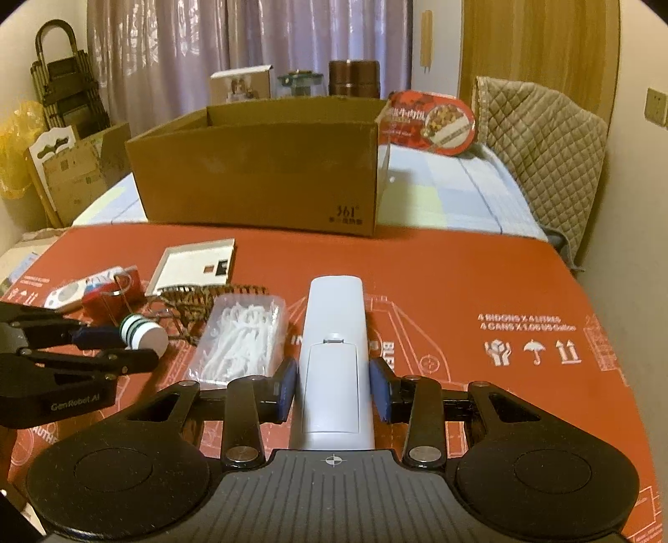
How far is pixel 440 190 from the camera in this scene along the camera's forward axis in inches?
17.61

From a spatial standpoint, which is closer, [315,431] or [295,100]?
[315,431]

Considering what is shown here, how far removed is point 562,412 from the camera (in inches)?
6.78

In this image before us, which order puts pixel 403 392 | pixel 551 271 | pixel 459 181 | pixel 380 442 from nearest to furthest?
1. pixel 403 392
2. pixel 380 442
3. pixel 551 271
4. pixel 459 181

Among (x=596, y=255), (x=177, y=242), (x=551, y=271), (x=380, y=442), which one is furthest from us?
(x=596, y=255)

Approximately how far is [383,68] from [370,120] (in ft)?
3.73

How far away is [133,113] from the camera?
1362 mm

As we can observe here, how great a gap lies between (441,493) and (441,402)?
36 millimetres

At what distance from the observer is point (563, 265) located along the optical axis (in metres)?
0.31

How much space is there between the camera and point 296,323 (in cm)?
25.1

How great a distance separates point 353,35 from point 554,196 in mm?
1123

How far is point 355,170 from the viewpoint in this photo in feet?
0.96

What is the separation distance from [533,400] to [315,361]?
16.9 centimetres

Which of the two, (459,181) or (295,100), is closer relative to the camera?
(295,100)

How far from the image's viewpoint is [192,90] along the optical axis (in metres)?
1.30

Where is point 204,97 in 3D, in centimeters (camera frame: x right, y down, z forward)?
(-68.6, -102.6, 133.7)

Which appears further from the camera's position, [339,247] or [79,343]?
[339,247]

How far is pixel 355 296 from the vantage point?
180 millimetres

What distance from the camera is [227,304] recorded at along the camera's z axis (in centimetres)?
23.0

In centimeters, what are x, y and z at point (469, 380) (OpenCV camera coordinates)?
(9.9, 6.6, 20.4)

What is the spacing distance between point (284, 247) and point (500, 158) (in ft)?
1.93

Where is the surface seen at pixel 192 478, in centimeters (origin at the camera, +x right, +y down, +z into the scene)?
(-2.6, 3.6, 4.7)

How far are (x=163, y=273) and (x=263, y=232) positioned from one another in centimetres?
12.9
